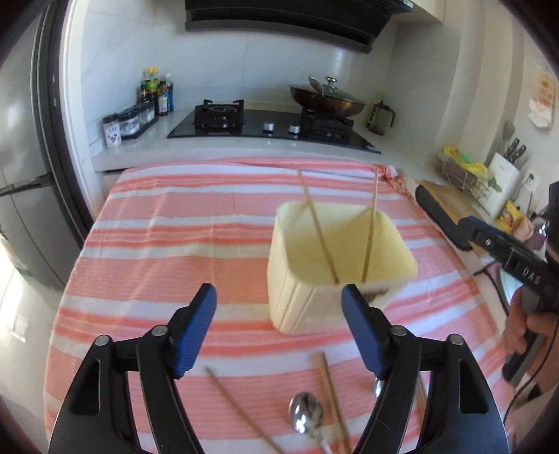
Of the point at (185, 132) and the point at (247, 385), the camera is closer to the point at (247, 385).
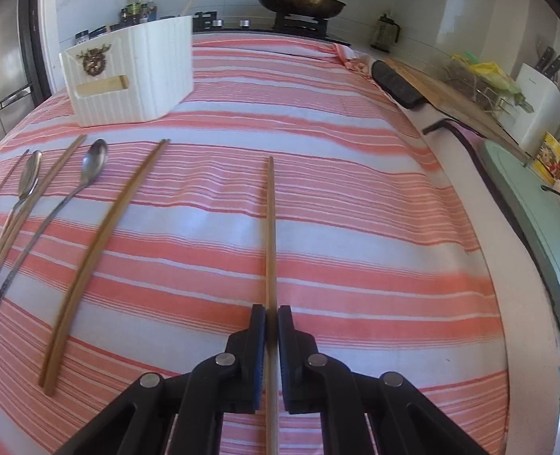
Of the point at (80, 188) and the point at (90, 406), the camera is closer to the point at (90, 406).
